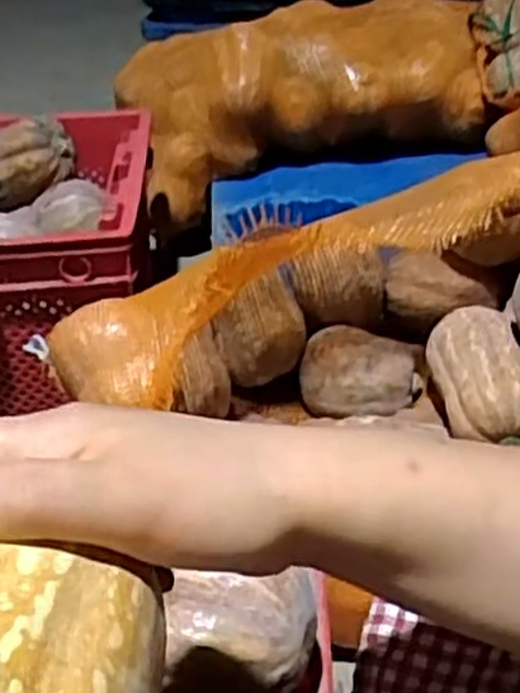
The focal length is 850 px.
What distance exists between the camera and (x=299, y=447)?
0.26 metres

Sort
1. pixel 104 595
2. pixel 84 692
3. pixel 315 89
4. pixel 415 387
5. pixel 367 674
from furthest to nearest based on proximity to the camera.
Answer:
pixel 315 89 → pixel 415 387 → pixel 367 674 → pixel 104 595 → pixel 84 692

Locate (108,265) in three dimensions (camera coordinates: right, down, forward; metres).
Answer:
(-0.178, -0.095, 0.996)

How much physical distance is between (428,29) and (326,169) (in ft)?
1.00

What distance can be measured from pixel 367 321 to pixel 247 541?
75.6 centimetres

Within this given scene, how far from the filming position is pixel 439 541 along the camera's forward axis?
0.854 ft

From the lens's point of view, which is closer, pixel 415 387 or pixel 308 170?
pixel 415 387

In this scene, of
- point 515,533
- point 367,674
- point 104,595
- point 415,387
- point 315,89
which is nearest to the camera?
point 104,595

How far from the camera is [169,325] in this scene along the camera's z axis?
0.82 meters

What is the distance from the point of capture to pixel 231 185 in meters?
1.44

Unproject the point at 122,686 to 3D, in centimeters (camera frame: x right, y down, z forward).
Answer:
(-3.4, 8.4, 21.1)

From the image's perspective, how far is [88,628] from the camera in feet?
0.70

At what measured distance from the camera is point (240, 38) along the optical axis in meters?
1.41

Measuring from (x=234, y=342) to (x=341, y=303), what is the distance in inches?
5.27

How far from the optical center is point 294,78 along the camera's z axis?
1418 mm

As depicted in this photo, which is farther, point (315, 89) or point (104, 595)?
point (315, 89)

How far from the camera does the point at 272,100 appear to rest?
4.619ft

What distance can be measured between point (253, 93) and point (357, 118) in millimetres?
183

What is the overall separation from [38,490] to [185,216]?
1308 millimetres

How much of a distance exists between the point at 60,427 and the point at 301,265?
2.253ft

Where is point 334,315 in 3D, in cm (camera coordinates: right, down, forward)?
(8.5, -3.6, 96.8)

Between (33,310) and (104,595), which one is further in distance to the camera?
(33,310)

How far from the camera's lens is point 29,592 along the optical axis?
0.21 metres
